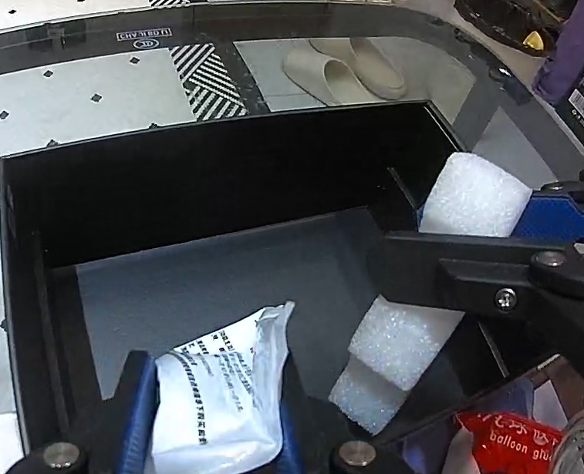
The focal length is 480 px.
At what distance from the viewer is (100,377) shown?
0.165m

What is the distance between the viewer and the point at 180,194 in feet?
0.610

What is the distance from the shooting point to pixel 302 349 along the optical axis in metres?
0.190

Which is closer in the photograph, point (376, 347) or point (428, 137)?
point (376, 347)

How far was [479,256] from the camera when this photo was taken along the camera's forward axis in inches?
4.18

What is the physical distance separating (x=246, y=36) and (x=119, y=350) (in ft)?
0.951

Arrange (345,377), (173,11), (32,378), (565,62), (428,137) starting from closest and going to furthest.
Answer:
(32,378)
(345,377)
(428,137)
(173,11)
(565,62)

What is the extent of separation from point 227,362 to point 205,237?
10.9 centimetres

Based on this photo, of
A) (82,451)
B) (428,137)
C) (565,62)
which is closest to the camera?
(82,451)

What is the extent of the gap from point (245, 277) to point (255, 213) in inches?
1.18

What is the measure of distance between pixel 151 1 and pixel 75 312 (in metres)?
1.189

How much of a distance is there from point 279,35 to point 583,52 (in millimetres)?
1209

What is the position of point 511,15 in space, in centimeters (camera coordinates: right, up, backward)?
(53.0, 50.5, -93.3)

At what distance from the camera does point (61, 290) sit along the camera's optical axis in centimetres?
17.9

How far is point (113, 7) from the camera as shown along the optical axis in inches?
42.44

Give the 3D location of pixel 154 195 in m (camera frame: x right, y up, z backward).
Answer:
(-0.054, 0.017, -0.180)

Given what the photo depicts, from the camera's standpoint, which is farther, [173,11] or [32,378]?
[173,11]

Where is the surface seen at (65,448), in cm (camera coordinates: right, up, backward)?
(-3.9, -3.8, -7.1)

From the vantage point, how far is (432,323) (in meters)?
0.123

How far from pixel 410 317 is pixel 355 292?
88 mm

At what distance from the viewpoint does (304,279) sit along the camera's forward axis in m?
0.211

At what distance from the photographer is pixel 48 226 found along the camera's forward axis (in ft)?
0.542

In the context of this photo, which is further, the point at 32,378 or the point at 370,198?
the point at 370,198
